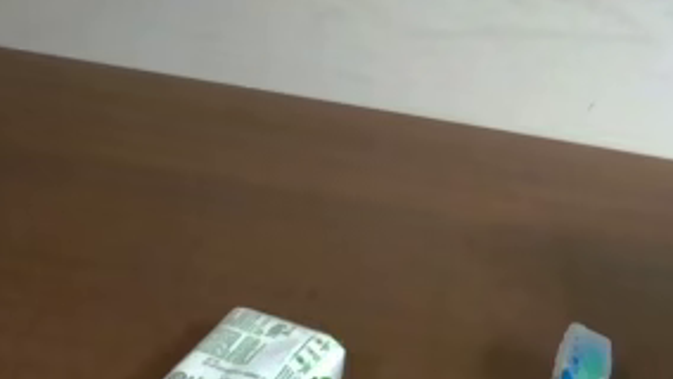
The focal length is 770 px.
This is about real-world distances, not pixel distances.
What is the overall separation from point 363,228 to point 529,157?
185 mm

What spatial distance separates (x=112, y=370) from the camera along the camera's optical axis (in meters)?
0.341

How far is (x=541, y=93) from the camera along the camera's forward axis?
60.5cm

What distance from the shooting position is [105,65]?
2.081 feet

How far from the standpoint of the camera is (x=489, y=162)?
569 millimetres

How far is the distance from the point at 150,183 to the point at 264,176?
0.236 feet

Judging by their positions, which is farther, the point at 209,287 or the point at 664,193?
the point at 664,193

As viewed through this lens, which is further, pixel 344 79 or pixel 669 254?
pixel 344 79

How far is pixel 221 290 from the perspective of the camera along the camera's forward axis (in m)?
0.399

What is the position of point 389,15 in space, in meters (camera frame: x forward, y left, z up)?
(0.591, -0.042, 0.133)

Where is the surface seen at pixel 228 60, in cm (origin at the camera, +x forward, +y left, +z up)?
(62.6, 8.4, 10.2)

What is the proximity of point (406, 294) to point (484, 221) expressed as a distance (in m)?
0.103

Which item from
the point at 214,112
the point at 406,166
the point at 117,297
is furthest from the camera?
the point at 214,112

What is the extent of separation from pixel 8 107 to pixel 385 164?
0.861 feet

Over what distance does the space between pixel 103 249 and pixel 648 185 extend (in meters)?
0.390

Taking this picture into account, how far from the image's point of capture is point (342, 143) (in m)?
0.567

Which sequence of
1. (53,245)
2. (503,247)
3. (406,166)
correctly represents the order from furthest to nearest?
(406,166)
(503,247)
(53,245)

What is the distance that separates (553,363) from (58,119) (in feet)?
1.207

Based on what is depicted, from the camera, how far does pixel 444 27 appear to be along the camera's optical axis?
590 mm

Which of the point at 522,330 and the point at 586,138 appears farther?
the point at 586,138

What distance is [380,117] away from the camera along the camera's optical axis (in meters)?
0.614

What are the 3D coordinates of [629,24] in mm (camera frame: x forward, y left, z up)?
(569, -222, 125)

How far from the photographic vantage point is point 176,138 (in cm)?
54.2
